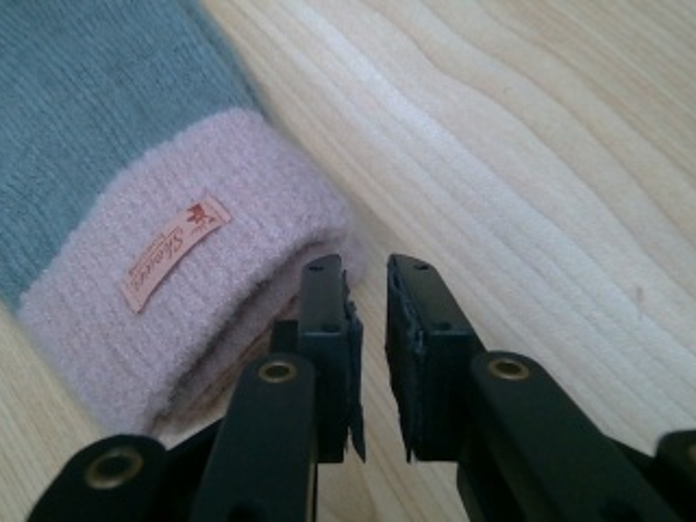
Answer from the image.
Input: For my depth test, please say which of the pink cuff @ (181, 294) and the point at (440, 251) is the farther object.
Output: point at (440, 251)
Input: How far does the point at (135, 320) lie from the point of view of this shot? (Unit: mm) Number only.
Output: 126
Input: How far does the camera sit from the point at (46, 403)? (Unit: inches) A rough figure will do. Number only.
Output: 6
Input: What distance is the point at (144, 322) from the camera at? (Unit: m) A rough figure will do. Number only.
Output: 0.12
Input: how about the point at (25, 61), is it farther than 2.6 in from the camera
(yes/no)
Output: Yes.
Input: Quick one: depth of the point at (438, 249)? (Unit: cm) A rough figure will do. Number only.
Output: 15
